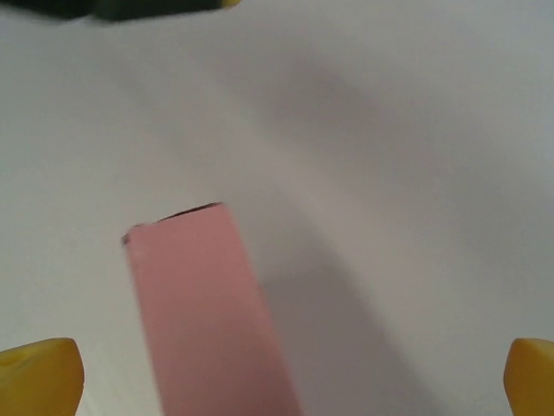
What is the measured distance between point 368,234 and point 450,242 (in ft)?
0.172

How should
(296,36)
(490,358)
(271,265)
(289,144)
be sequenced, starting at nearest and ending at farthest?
(490,358) < (271,265) < (289,144) < (296,36)

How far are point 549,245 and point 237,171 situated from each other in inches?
8.31

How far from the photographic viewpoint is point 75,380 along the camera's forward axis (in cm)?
9.5

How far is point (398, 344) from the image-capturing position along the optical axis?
240 mm

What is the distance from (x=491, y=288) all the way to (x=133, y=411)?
21.6cm

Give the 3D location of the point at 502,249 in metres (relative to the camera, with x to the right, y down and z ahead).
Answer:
(0.141, 0.026, 0.261)

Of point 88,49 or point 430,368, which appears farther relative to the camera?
point 88,49

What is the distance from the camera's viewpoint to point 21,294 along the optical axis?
0.915 ft

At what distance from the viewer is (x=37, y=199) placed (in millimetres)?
313

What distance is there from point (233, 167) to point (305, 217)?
0.067 meters

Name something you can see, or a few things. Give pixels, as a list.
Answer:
- paper box [211, 336]

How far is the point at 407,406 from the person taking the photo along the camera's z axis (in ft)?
0.738

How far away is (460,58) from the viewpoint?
0.344 m

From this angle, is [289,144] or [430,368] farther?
[289,144]

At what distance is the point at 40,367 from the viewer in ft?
0.270

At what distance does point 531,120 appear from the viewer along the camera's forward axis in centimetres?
30.7

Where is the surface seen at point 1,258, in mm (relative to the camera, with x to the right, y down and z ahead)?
(-185, 33, 293)
